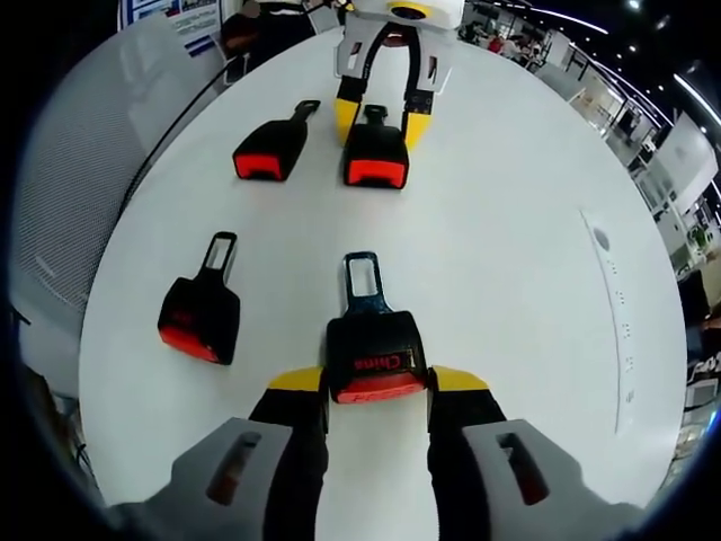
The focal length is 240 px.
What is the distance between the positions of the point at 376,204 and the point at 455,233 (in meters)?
0.07

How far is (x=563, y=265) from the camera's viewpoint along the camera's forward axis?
0.18 m

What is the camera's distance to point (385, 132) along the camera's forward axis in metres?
0.18

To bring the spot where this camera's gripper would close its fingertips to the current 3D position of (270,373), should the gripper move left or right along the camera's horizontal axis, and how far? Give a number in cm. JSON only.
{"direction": "left", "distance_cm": 6.2}

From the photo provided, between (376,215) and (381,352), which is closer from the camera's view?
(381,352)

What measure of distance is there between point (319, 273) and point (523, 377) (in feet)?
0.53

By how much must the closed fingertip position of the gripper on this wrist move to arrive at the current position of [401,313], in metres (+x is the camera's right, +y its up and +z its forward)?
(0.013, 0.038, 0.001)

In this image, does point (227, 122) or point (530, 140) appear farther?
point (530, 140)

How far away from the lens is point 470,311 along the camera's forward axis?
0.499 ft

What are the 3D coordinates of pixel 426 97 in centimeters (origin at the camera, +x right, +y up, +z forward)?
(4.9, 14.9, 16.4)

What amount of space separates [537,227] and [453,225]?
4.20 inches

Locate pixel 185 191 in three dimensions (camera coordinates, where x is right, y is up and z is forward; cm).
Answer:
(-18.4, 7.8, 17.6)

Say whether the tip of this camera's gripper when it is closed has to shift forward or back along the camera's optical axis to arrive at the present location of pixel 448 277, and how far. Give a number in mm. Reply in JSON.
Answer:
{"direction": "forward", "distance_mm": 37}

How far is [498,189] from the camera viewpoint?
0.704ft

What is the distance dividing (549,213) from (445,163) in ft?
0.45

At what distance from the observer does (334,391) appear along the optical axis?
0.10 m

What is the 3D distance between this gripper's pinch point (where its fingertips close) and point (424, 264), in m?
0.08

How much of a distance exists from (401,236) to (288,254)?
0.267 feet

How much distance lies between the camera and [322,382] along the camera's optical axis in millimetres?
95

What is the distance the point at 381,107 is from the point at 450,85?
231 millimetres

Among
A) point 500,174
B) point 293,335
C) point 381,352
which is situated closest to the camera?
point 381,352

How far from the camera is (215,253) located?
0.495ft

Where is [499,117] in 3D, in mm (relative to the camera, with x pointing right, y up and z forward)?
(224, 261, 307)

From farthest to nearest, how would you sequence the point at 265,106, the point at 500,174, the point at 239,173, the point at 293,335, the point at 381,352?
the point at 265,106
the point at 500,174
the point at 239,173
the point at 293,335
the point at 381,352

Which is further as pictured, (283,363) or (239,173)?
(239,173)

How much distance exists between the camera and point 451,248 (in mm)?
173

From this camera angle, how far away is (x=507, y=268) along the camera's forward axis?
0.17 m
